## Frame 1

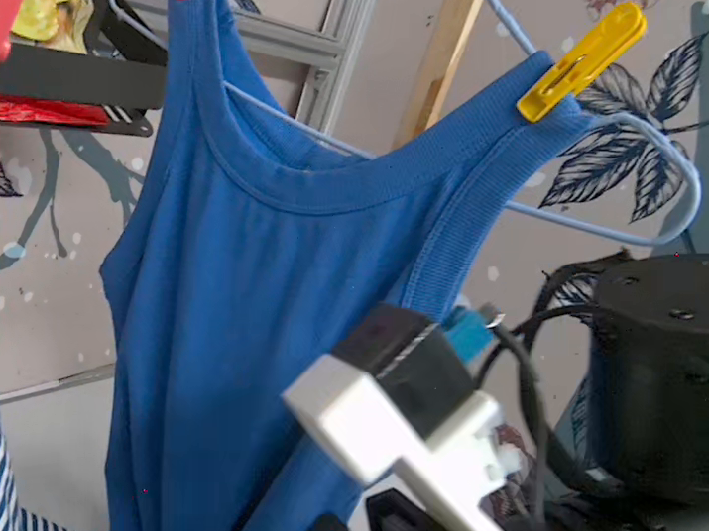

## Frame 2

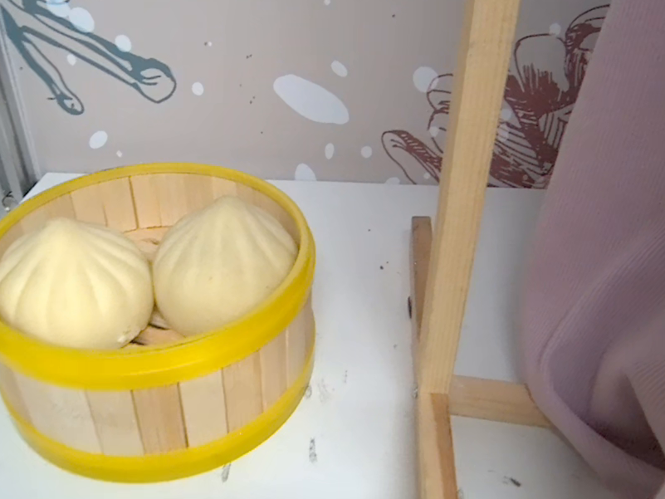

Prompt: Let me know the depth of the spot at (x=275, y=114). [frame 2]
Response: About 48.0 centimetres.

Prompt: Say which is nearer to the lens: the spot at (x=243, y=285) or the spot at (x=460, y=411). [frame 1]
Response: The spot at (x=460, y=411).

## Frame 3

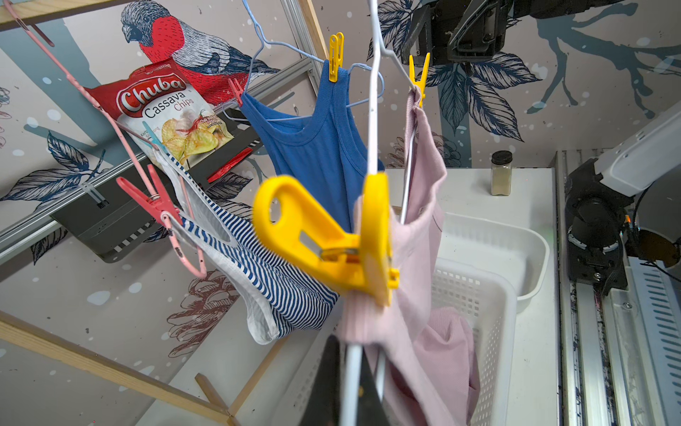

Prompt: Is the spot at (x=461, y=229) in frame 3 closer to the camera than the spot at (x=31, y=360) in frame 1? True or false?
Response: True.

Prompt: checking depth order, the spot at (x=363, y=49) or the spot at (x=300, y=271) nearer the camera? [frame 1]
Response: The spot at (x=300, y=271).

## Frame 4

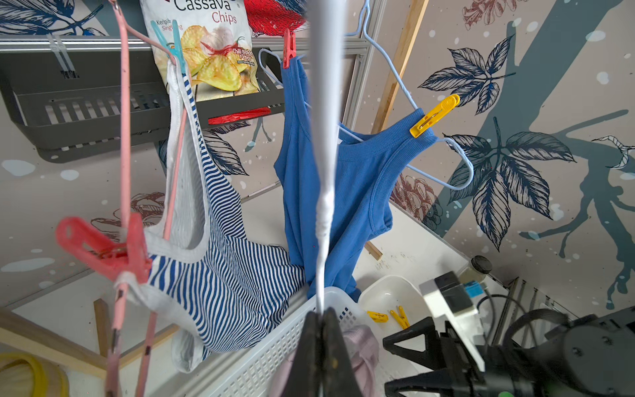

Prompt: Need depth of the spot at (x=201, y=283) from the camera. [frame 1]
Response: About 43.8 centimetres.

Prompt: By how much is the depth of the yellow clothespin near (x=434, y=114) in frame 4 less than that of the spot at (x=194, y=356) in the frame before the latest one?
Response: 35.5 centimetres.

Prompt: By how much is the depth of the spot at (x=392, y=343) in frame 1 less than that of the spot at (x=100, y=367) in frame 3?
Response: 9.3 centimetres.

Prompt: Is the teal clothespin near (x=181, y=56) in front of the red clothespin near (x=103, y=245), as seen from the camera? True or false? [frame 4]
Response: False.

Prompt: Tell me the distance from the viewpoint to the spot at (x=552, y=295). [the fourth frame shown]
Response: About 62.7 centimetres.

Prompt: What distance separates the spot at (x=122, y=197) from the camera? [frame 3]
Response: About 48.1 centimetres.

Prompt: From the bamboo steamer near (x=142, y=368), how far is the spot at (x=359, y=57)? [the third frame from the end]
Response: About 33.5 centimetres.

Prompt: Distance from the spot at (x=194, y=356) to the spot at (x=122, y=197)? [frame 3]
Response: About 39.8 centimetres.

